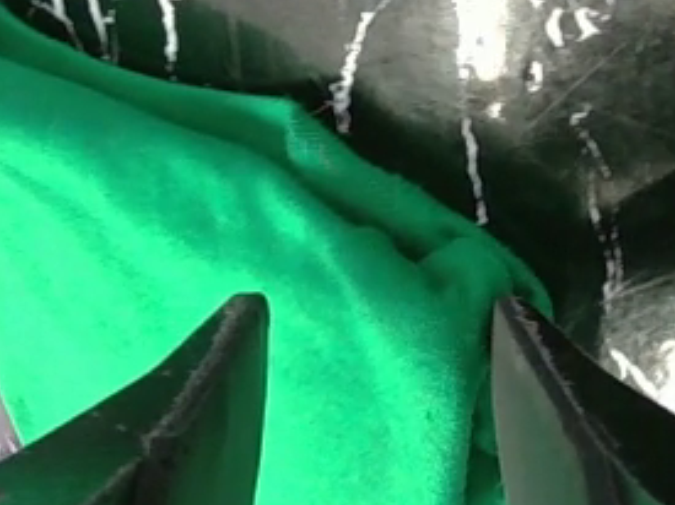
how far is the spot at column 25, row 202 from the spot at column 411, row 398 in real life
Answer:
10.8 centimetres
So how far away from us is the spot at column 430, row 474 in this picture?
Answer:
15.9 centimetres
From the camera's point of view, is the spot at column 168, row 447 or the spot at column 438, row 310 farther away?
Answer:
the spot at column 438, row 310
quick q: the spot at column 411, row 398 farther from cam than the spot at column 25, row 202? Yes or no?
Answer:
no
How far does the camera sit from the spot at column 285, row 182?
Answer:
16.5 centimetres
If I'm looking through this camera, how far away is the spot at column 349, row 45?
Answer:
16.0 centimetres
